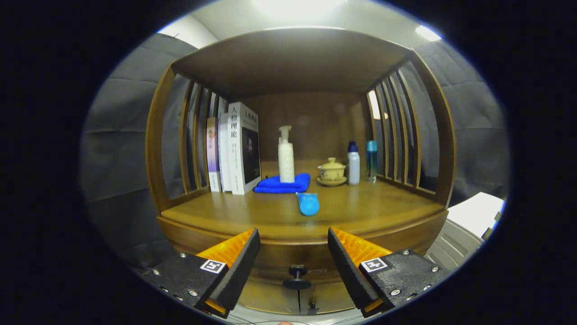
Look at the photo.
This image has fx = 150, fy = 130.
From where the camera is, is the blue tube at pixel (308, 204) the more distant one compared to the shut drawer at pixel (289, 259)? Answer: Yes
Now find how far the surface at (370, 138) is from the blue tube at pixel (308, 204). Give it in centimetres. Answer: 41.2
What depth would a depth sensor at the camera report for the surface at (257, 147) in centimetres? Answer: 46.9
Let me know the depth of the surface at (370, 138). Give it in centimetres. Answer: 47.7
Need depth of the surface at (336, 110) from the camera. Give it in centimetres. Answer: 47.5
